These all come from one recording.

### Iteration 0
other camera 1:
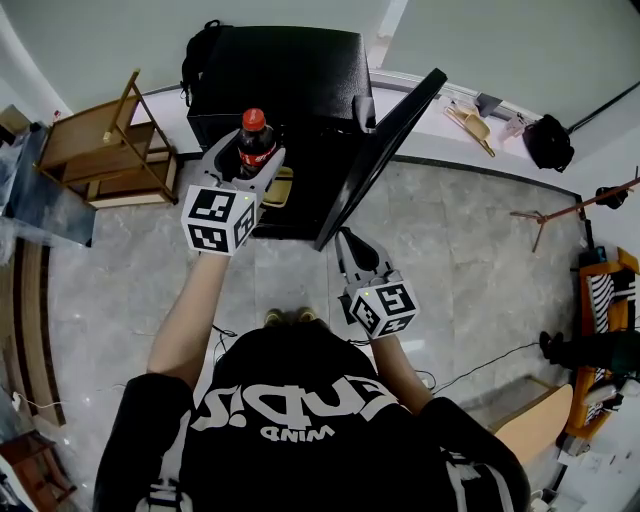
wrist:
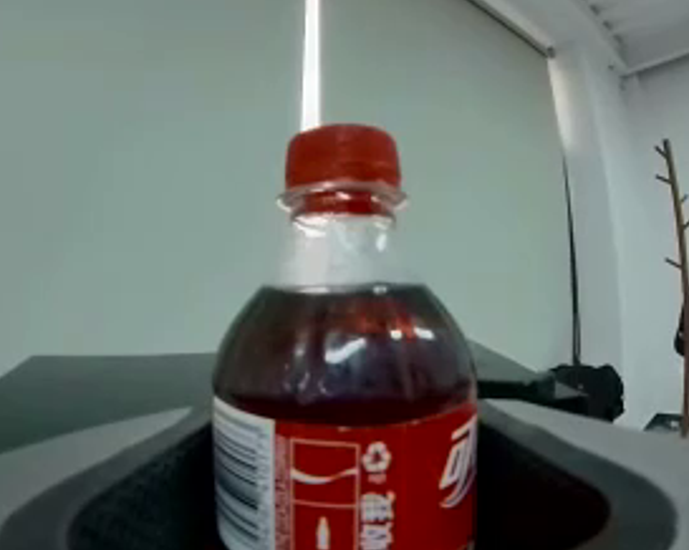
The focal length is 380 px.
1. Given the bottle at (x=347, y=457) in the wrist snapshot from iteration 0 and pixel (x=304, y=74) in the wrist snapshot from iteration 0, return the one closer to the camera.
That's the bottle at (x=347, y=457) in the wrist snapshot from iteration 0.
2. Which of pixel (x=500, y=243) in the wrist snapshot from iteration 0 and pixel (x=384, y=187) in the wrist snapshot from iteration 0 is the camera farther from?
The farther one is pixel (x=500, y=243) in the wrist snapshot from iteration 0.

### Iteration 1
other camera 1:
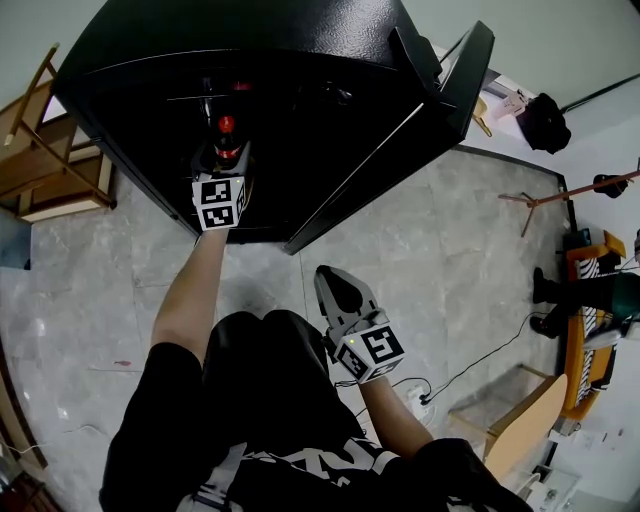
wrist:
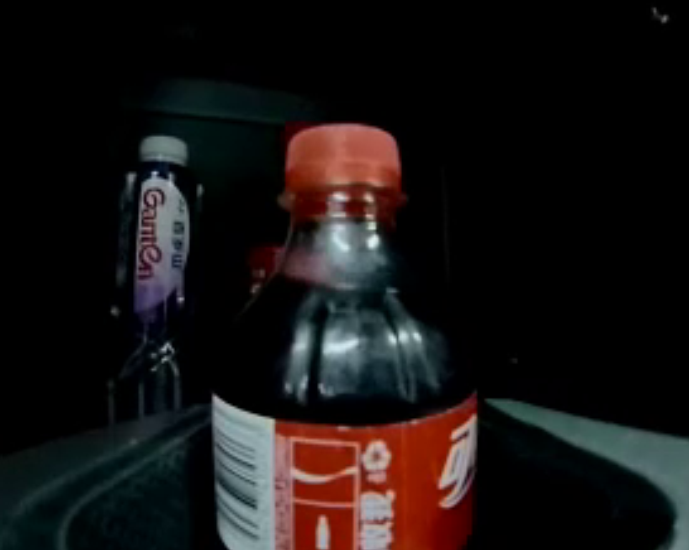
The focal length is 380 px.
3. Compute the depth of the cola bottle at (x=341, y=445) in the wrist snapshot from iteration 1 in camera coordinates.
0.066 m, roughly.
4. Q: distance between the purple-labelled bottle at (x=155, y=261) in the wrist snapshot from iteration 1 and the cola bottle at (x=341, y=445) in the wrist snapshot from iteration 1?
Estimated: 0.187 m.
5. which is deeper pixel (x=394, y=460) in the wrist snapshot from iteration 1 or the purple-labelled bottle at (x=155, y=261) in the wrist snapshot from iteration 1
The purple-labelled bottle at (x=155, y=261) in the wrist snapshot from iteration 1 lies farther out.
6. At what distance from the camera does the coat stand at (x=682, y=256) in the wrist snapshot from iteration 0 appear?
Somewhere near 1.421 m.
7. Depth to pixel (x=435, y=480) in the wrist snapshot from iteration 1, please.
Around 0.070 m.
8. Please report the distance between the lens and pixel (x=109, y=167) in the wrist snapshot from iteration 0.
Maybe 0.768 m.
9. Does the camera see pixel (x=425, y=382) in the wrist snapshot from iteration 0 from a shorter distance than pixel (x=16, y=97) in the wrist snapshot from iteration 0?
yep
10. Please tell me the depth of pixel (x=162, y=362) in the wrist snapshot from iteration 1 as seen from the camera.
Close to 0.218 m.
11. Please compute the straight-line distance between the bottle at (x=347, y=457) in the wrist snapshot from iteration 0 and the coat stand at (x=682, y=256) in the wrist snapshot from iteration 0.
It comes to 2.070 m.
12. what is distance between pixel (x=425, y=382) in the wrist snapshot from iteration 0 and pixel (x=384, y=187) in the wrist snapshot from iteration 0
Around 0.042 m.
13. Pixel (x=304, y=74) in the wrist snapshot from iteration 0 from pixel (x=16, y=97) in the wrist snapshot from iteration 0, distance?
I get 0.792 m.
